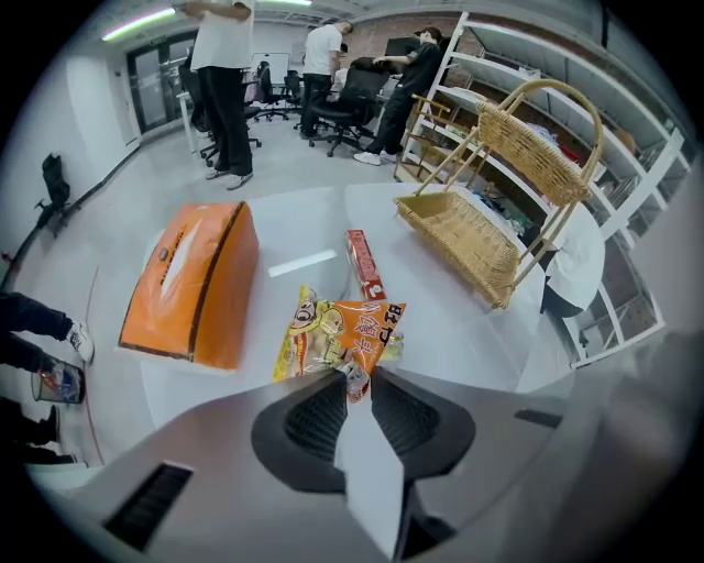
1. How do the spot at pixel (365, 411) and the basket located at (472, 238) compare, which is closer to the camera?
The spot at pixel (365, 411)
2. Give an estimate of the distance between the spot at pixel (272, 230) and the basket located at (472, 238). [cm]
37.8 cm
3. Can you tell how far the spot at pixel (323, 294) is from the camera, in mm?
189 mm
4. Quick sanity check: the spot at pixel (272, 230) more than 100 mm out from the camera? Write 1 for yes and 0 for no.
1
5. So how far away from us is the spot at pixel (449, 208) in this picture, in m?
0.338 m
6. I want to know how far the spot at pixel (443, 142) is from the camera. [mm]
1393 mm
